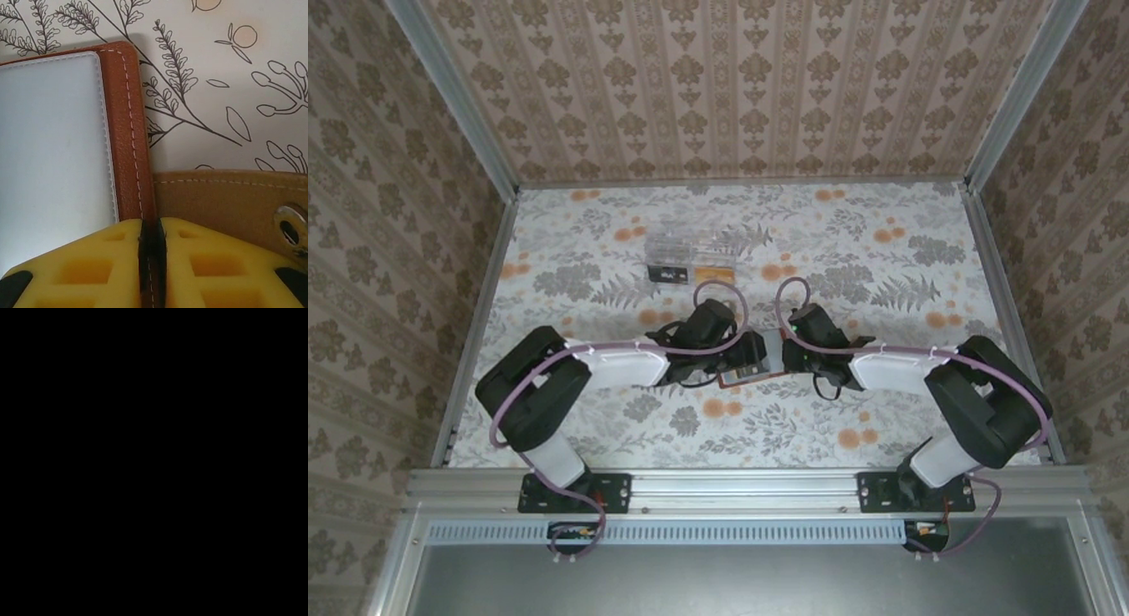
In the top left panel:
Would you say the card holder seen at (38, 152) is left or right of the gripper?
Left

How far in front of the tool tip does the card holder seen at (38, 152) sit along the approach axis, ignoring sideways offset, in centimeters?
About 1.2cm

